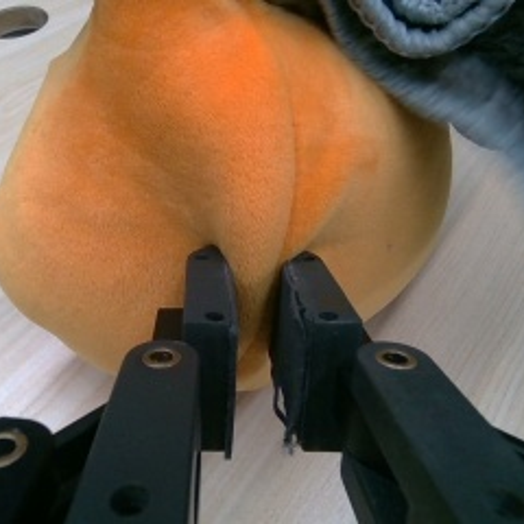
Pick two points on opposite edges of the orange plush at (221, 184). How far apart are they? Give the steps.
Actual size ≈ 10.0 cm
Edge pixels: (94, 362), (327, 37)
Size in the image = √((327 − 94)² + (362 − 37)²) = 400 px
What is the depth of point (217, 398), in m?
0.080
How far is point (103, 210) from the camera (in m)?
0.105
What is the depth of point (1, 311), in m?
0.197
